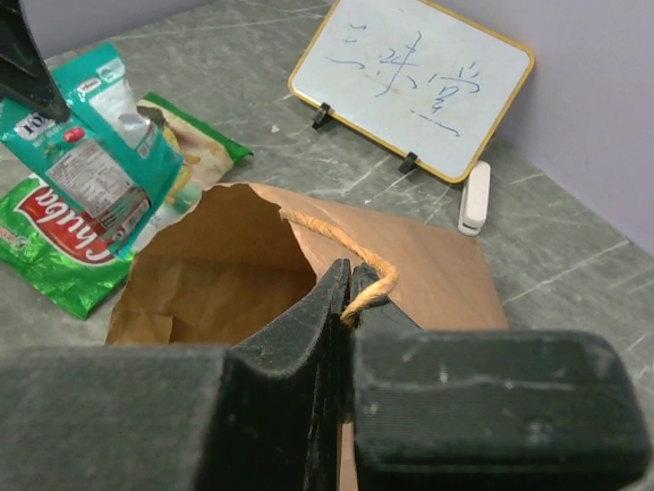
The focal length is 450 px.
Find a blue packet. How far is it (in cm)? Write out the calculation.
Pixel: (107, 159)
Edges: (51, 185), (152, 123)
Apparent span = √((152 - 51)² + (185 - 123)²) = 119 px
True span ≈ 10.6 cm
Depth = focal length · true span / apparent span = 450 · 10.6 / 119 = 40.1 cm
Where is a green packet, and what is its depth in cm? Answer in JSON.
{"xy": [49, 244], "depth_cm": 50.1}
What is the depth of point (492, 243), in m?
0.590
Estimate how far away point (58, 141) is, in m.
0.381
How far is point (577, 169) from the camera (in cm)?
63.5
